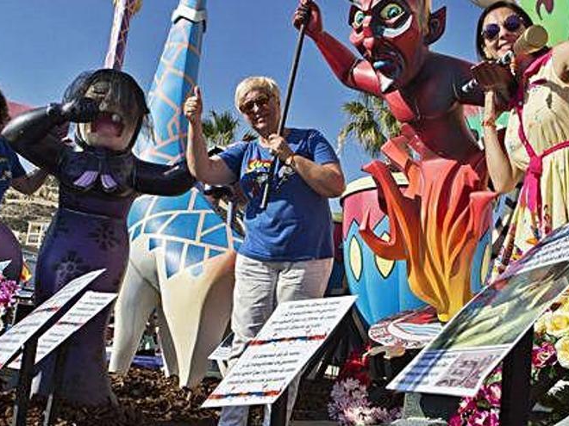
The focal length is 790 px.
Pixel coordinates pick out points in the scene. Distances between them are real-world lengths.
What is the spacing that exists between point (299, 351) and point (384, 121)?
17.7m

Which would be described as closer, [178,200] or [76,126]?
[76,126]

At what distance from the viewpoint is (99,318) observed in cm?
376

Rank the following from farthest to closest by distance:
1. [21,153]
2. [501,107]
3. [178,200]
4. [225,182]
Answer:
[178,200], [21,153], [225,182], [501,107]

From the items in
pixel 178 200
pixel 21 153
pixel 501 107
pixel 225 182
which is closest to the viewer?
pixel 501 107

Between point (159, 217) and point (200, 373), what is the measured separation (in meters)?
1.20

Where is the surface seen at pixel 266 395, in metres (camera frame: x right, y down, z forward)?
(-0.03, 0.32, 1.38)

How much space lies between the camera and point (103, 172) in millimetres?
3807

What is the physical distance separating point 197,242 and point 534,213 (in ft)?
11.2

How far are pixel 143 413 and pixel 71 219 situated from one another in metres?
1.03

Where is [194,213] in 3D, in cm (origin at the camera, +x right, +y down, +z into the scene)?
(-65, 0, 573)

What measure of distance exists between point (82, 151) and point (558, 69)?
2.33 m

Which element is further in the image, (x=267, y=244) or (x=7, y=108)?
(x=7, y=108)

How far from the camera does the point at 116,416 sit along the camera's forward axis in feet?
11.7

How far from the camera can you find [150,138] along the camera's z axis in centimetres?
593

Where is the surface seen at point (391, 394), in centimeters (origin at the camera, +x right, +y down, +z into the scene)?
(51, 86, 372)

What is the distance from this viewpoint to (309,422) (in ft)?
14.0

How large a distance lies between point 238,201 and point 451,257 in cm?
110

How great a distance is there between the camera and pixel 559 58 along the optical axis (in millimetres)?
2483

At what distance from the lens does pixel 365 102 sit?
19747 mm

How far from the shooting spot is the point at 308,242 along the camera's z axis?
116 inches

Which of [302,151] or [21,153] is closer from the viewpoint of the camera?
[302,151]

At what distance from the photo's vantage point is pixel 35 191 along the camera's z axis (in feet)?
14.4
